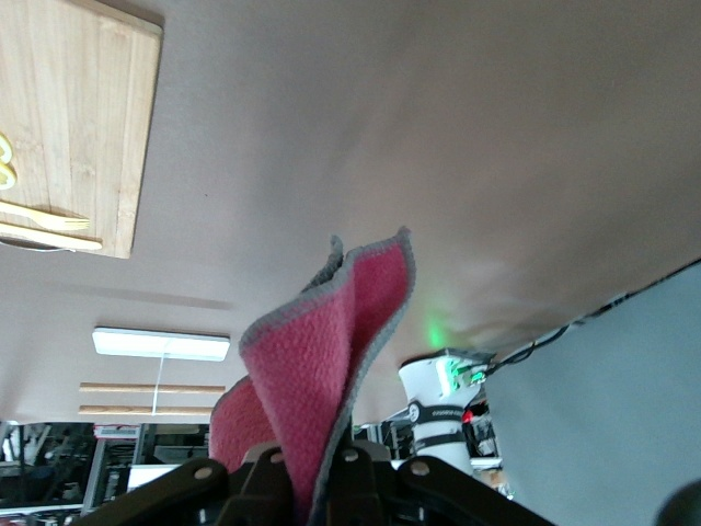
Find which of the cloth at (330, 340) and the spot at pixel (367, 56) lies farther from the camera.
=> The spot at pixel (367, 56) is deeper.
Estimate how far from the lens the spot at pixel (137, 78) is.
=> 34.7 centimeters.
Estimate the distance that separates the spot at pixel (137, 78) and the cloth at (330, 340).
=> Around 32.5 centimeters, point to point.
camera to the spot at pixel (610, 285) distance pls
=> I'd say 77.1 centimeters.
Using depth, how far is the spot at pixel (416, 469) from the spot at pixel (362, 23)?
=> Around 33.9 centimeters.
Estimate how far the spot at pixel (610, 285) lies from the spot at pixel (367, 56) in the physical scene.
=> Around 65.2 centimeters, point to point.
